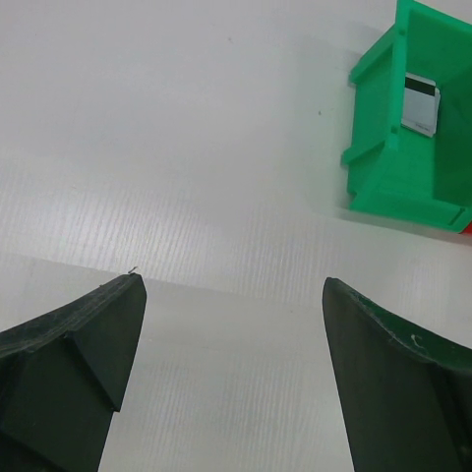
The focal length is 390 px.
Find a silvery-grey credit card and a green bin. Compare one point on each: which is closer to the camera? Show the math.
Silvery-grey credit card: at (419, 103), depth ≈ 39.4 cm
Green bin: at (387, 147), depth ≈ 29.4 cm
Compare the depths: 29.4 < 39.4
Answer: green bin
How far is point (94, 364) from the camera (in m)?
0.101
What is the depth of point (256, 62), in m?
0.361
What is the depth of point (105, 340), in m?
0.108
